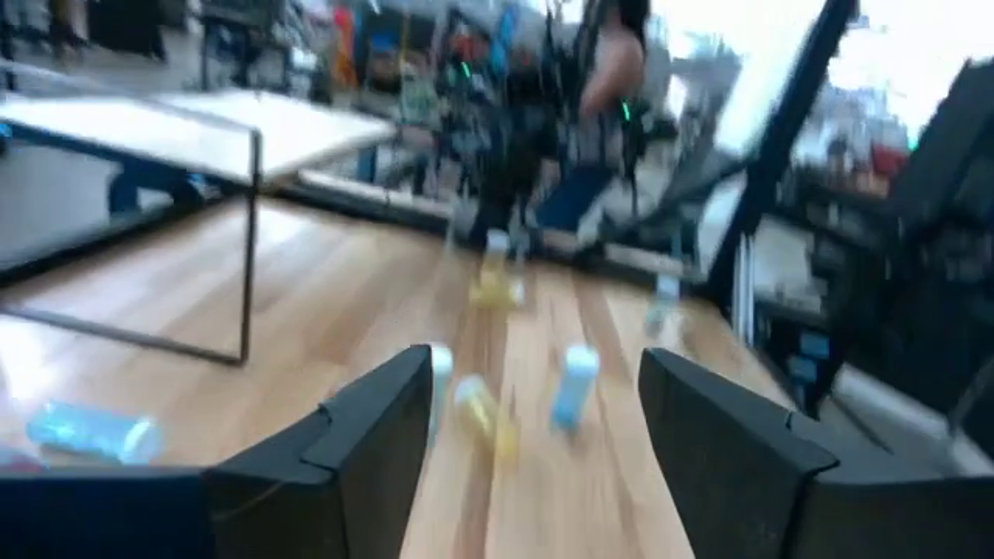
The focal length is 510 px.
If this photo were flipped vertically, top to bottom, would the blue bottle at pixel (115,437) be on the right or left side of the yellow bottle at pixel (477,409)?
Left
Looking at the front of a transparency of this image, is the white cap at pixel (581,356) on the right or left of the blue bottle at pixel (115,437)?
Right
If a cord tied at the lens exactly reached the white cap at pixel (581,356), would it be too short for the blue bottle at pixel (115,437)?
No
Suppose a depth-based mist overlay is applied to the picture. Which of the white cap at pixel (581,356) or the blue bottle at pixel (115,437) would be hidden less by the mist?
The blue bottle
